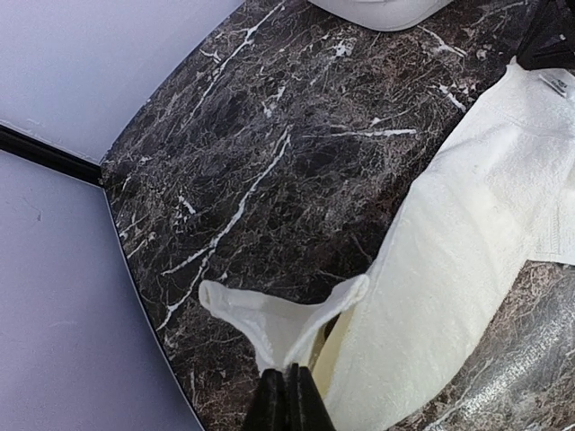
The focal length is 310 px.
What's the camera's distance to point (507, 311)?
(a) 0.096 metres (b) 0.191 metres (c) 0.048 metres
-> (b)
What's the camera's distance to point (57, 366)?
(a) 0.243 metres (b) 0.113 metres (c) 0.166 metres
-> (a)
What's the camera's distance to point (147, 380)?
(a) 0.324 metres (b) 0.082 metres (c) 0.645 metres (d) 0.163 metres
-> (a)
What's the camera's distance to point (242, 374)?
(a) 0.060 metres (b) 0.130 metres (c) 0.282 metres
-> (c)
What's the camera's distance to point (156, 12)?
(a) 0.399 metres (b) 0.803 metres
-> (a)
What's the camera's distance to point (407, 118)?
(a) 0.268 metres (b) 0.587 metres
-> (a)
